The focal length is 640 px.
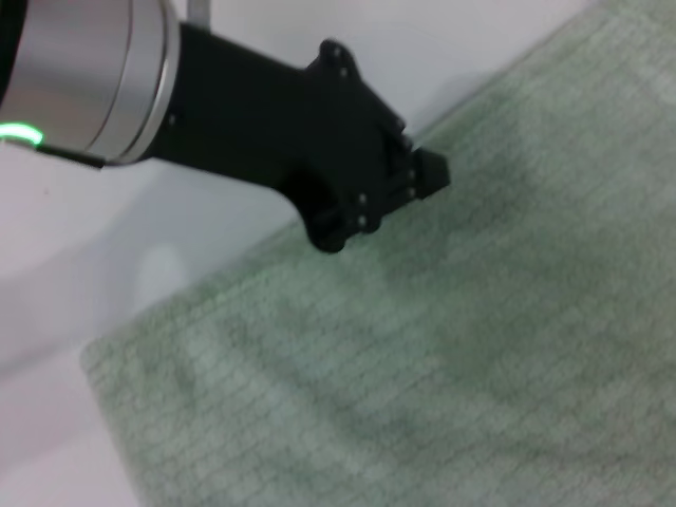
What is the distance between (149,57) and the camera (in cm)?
17.4

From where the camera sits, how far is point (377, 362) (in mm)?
285

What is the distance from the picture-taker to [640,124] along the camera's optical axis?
0.309 metres

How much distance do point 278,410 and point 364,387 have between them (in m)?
0.040

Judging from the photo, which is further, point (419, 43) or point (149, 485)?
point (419, 43)

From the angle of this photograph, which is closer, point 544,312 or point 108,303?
point 544,312

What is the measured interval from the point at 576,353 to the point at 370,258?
0.332ft

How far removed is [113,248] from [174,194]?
4.4cm

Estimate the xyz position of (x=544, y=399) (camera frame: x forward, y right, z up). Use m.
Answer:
(0.263, 0.081, -0.059)

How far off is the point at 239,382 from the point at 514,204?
153 millimetres

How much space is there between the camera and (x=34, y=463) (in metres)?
0.308

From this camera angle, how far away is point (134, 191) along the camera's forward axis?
1.205ft

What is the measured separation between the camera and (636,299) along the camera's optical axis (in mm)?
272

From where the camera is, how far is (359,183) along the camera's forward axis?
23.7 centimetres

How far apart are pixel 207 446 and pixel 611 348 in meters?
0.178

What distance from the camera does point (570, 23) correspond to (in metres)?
0.346

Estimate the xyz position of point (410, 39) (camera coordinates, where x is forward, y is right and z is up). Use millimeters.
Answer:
(371, 38, 124)

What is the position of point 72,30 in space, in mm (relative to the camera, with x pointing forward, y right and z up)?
(161, -68, 56)

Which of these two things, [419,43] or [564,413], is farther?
[419,43]

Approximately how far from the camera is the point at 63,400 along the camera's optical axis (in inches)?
12.50

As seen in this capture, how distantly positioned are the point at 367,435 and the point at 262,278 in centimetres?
9.3
